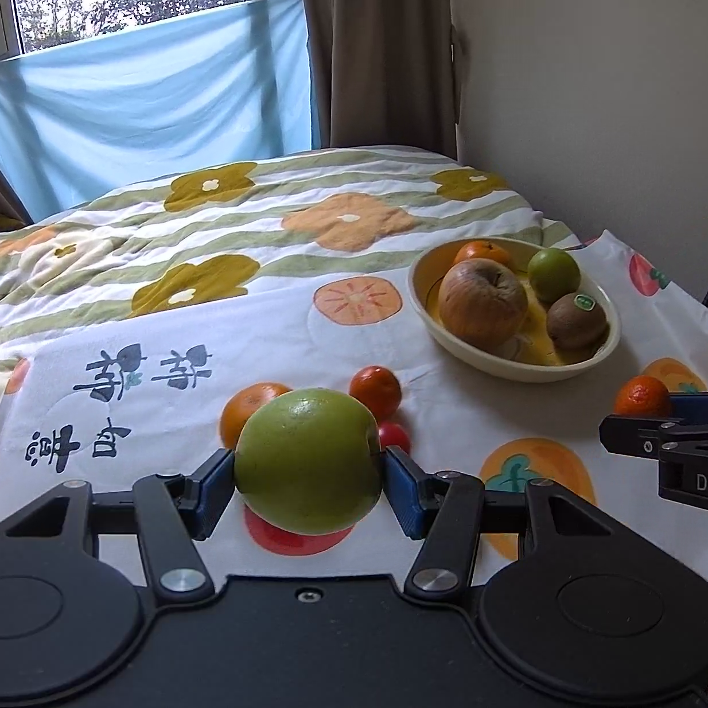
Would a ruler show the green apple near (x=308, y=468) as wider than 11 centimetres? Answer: No
